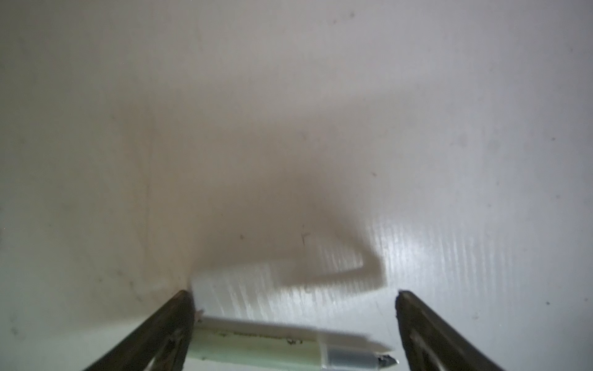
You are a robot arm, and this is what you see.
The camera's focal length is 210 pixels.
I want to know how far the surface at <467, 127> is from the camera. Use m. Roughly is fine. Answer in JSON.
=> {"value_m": 0.09}
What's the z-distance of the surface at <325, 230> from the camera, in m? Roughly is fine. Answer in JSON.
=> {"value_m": 0.10}
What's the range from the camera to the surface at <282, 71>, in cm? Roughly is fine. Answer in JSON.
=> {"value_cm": 8}
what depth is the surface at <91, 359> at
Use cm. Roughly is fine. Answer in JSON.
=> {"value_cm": 10}
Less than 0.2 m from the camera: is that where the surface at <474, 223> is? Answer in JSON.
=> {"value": true}
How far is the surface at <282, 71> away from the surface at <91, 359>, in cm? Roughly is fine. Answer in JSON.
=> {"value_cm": 15}
